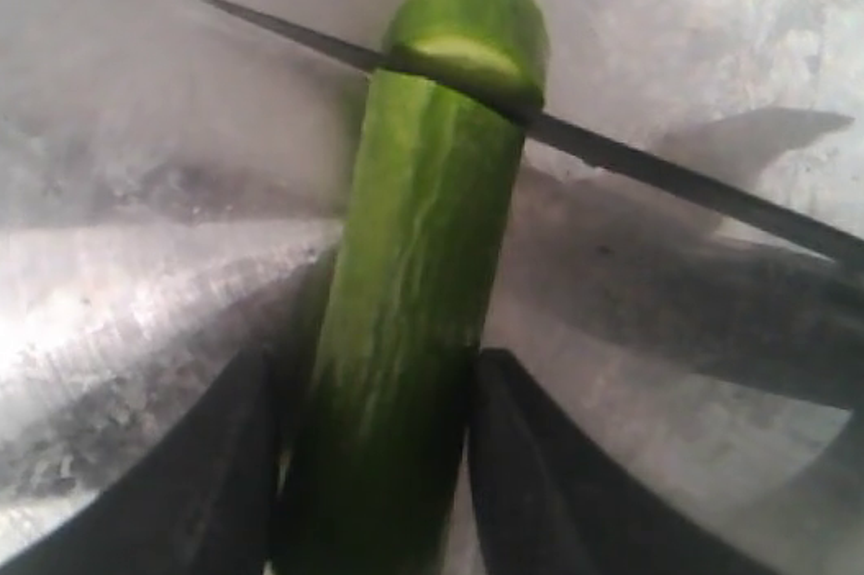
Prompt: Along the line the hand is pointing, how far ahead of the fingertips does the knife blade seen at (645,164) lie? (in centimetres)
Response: 3.4 centimetres.

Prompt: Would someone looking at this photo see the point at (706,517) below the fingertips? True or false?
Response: True.

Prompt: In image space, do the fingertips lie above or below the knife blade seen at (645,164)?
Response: Below.

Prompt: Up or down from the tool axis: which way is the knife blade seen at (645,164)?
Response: Up.

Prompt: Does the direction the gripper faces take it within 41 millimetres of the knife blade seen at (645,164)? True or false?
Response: False.

